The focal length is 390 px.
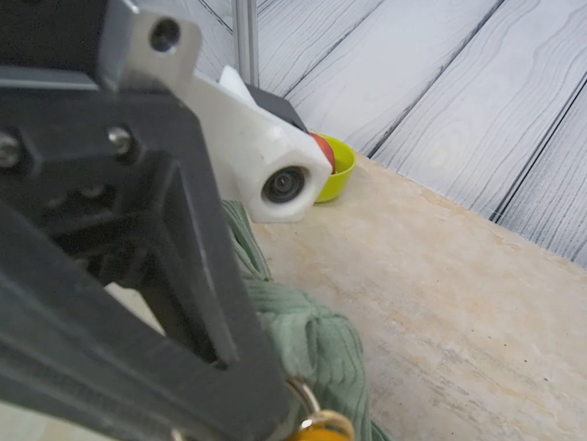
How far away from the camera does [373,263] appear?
410 mm

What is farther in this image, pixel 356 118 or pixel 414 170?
pixel 356 118

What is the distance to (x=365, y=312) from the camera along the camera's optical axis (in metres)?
0.36

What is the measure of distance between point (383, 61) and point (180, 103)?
20.11 inches

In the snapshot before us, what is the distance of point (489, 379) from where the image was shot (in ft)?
0.99

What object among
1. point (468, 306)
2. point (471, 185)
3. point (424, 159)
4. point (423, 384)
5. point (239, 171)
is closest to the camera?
point (239, 171)

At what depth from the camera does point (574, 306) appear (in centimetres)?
37.1

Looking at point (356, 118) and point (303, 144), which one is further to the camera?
point (356, 118)

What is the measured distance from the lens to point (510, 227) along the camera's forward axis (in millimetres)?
494

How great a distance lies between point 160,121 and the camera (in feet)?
0.31

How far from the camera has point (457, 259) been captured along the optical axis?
1.383ft

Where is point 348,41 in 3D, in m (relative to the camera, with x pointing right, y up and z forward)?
(0.083, 0.233, 0.582)

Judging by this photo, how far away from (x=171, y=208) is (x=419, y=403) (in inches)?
10.62

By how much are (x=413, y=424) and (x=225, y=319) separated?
0.25 m

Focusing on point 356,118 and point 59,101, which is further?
point 356,118

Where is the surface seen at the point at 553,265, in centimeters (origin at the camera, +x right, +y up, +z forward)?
(31.6, -5.0, 42.3)

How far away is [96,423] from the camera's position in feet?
0.24

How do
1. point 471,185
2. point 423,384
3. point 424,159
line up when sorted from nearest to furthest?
1. point 423,384
2. point 471,185
3. point 424,159

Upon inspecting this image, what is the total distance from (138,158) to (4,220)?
2.9 cm

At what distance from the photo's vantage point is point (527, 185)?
0.46 metres

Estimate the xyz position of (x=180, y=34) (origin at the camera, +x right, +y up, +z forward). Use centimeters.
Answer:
(-2.3, 3.7, 9.5)

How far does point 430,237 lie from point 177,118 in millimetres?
403

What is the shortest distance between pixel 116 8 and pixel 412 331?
321 mm
